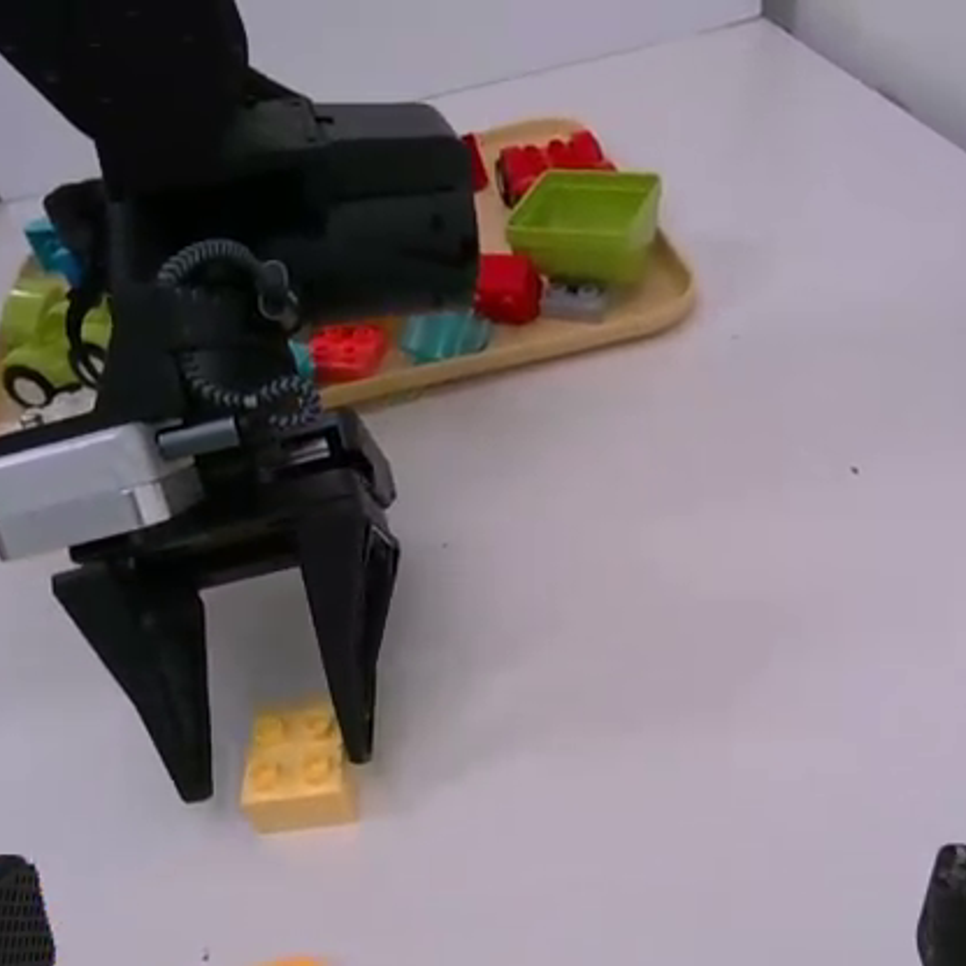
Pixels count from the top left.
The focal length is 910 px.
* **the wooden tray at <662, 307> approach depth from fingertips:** 37.9 cm
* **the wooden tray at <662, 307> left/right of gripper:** right
